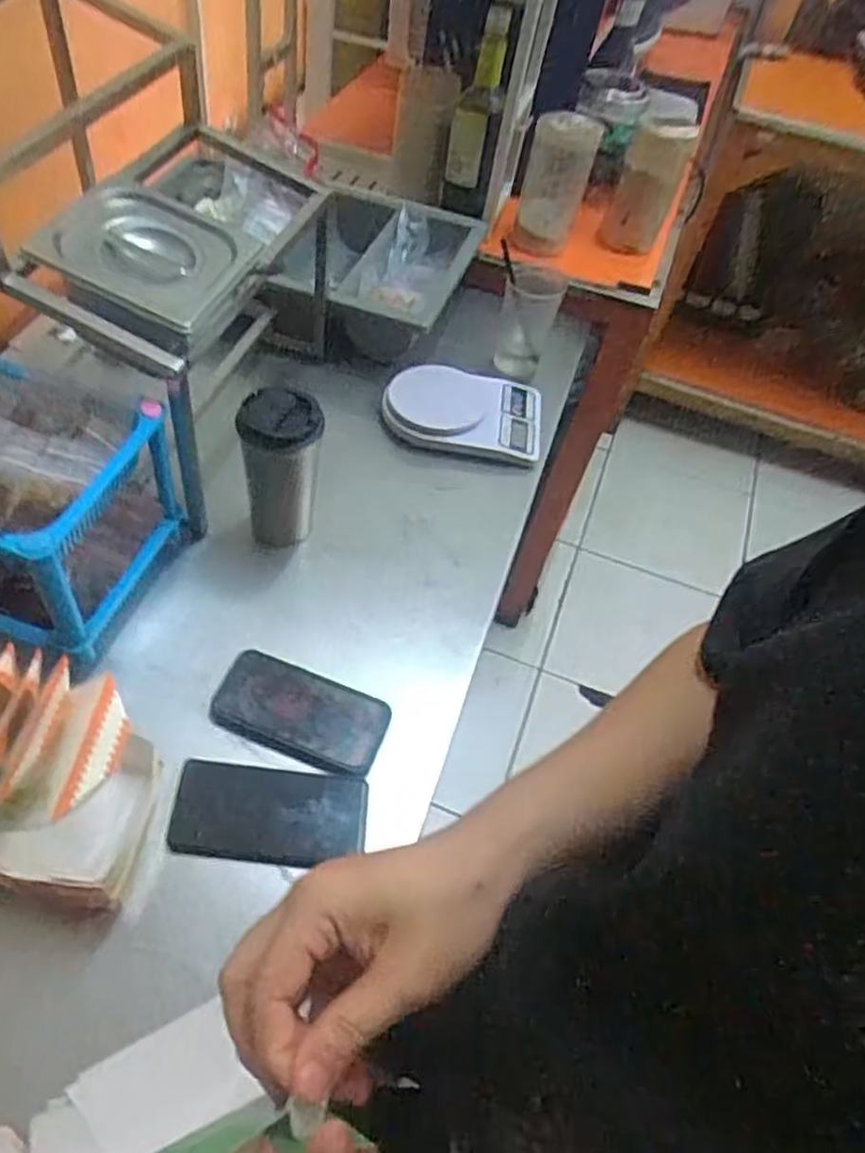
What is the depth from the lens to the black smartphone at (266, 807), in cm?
66.0
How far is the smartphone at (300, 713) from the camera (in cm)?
71.6
